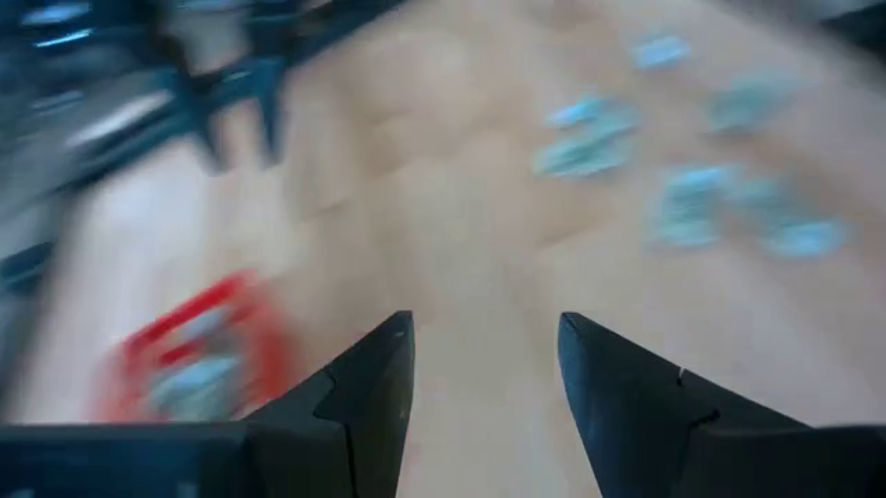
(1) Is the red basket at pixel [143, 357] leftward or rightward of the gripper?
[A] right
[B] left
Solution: B
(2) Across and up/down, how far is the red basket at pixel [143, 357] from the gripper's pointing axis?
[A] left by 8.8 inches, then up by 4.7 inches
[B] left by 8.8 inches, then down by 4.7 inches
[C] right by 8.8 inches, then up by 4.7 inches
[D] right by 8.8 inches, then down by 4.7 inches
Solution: B
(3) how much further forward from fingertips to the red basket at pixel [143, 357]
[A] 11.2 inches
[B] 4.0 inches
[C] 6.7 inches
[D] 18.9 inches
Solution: C
